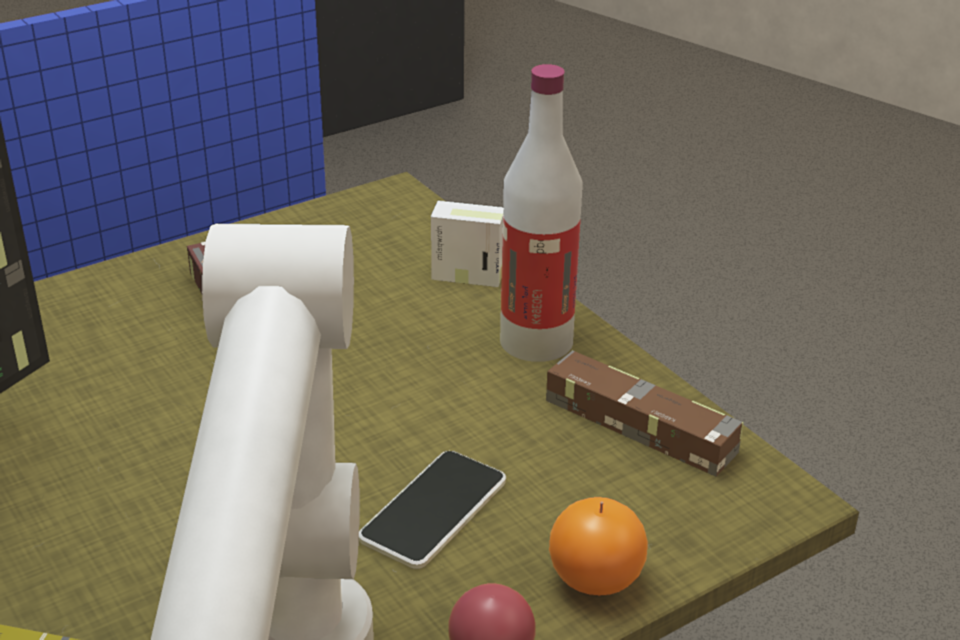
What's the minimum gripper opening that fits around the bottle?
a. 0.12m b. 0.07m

b

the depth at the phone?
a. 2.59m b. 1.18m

b

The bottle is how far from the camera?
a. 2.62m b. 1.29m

b

